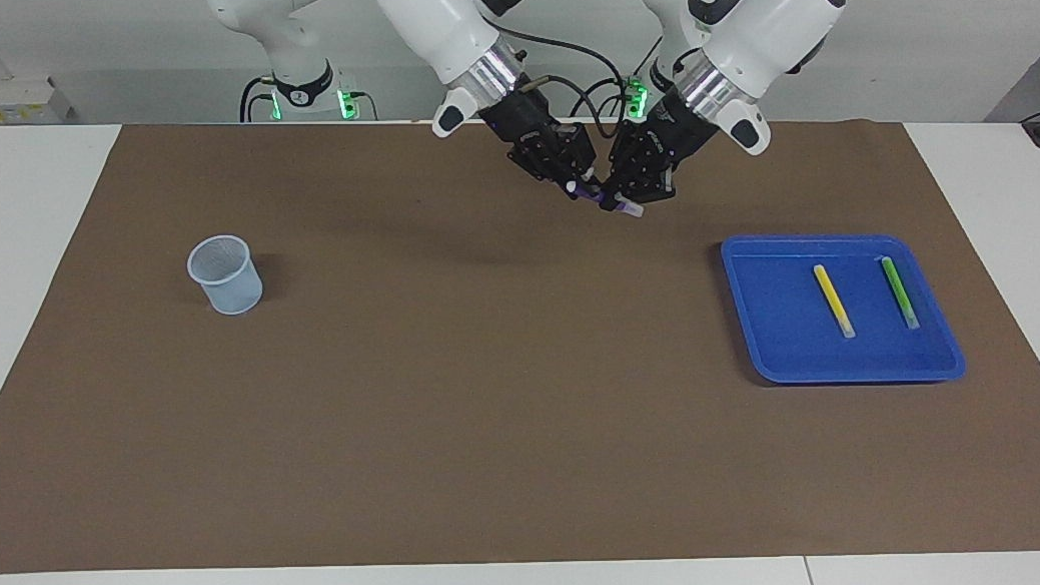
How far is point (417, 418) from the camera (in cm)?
89.1
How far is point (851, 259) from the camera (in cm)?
105.9
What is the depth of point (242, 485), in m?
0.835
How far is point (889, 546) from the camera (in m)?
0.803
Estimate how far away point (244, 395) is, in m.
0.906
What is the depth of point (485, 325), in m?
0.980
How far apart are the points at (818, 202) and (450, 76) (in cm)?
79.1
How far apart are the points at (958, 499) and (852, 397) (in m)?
0.174
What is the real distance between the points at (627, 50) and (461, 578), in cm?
156.2
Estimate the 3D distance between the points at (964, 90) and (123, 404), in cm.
254.7
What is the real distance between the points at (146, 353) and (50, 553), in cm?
27.9
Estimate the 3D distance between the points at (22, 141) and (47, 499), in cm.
72.2
